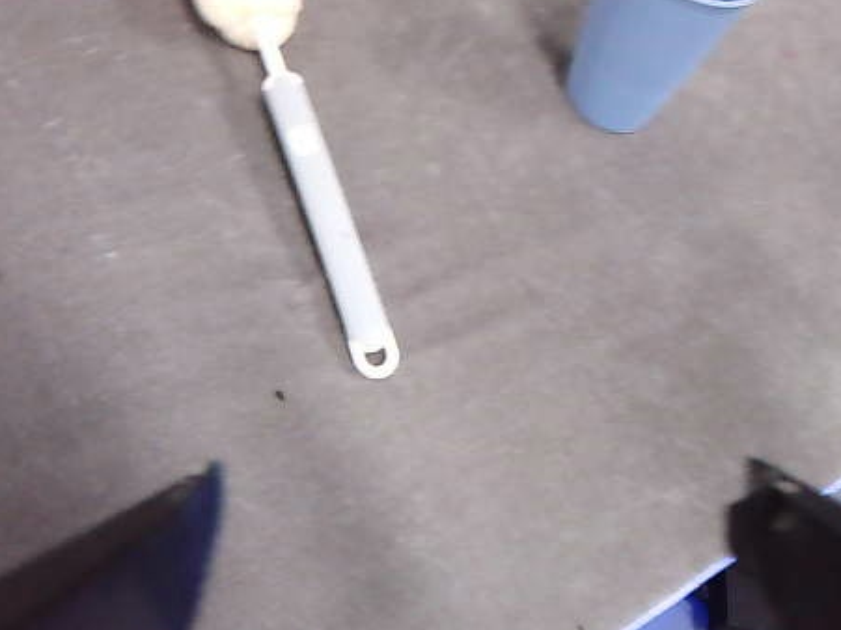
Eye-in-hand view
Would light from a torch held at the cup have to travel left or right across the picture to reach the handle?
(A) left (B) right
(A)
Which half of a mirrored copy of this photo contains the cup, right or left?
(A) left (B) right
(A)
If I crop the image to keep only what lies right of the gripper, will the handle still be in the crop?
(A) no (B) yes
(A)
